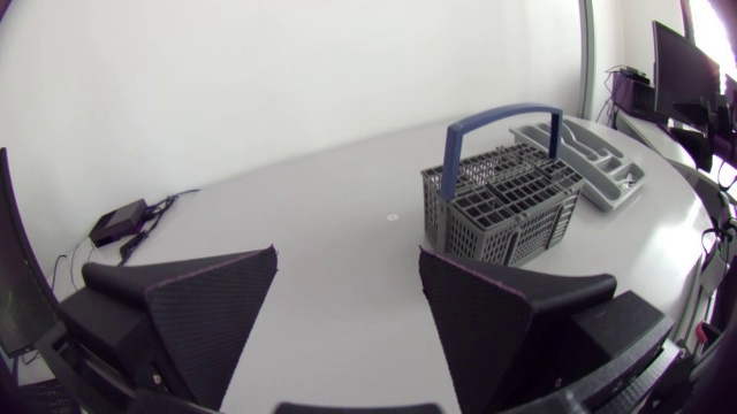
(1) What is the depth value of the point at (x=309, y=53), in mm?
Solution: ~638 mm
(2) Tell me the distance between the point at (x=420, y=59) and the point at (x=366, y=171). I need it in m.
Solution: ~0.414 m
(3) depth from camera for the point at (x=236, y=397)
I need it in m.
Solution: ~0.215 m
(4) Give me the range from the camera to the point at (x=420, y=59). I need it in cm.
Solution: ~72.9 cm
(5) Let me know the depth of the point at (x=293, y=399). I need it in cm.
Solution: ~21.7 cm
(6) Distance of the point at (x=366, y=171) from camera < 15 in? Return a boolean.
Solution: false
